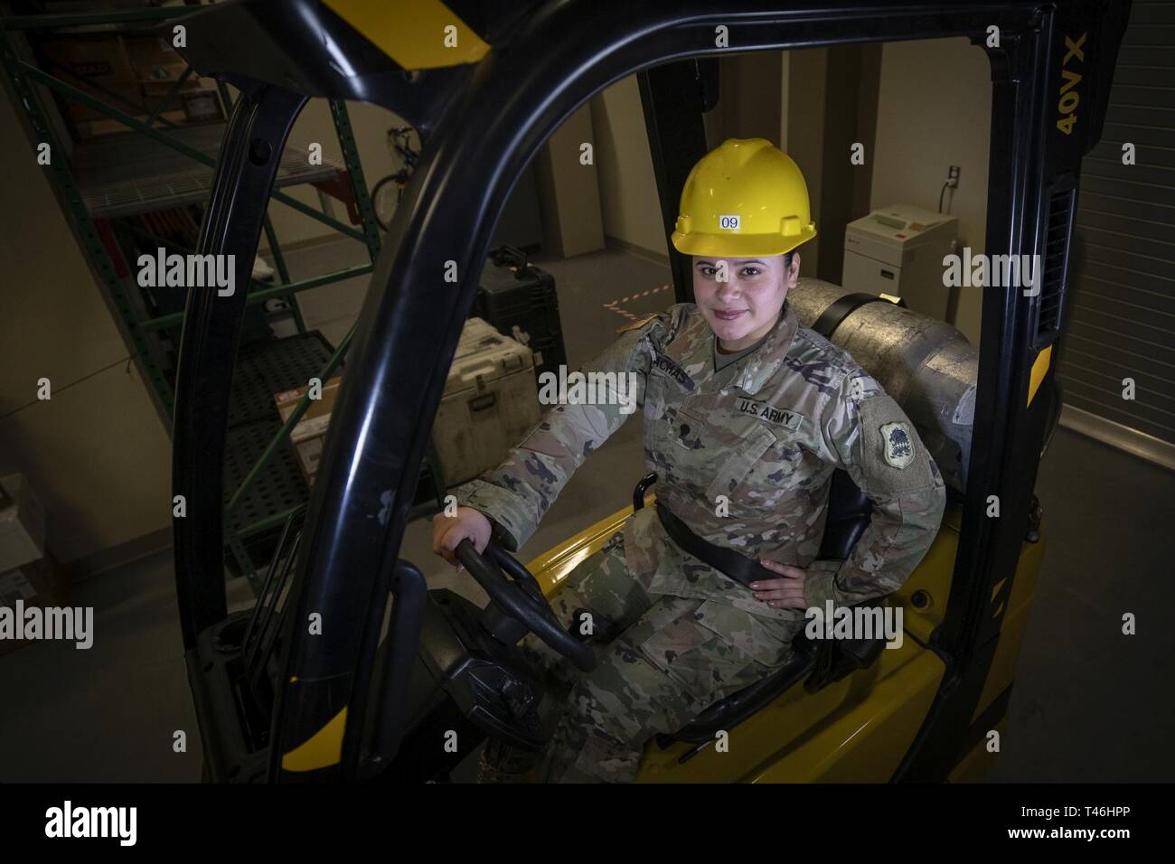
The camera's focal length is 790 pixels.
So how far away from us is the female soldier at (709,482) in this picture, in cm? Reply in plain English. Seen from the camera, the female soldier at (709,482) lies at a depth of 156.3cm.
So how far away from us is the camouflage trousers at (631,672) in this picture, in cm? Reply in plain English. Seen from the camera, the camouflage trousers at (631,672) lies at a depth of 155.1cm.
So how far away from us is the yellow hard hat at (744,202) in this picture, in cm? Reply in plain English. Seen from the camera, the yellow hard hat at (744,202) lies at a depth of 138.8cm.
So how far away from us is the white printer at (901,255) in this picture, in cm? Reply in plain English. Seen from the camera, the white printer at (901,255) lies at a depth of 332.1cm.
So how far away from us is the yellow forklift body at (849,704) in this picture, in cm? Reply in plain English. Seen from the camera, the yellow forklift body at (849,704) lies at a depth of 154.9cm.
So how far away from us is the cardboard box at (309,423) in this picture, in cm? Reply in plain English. Seen from the camera, the cardboard box at (309,423) lies at a depth of 291.8cm.
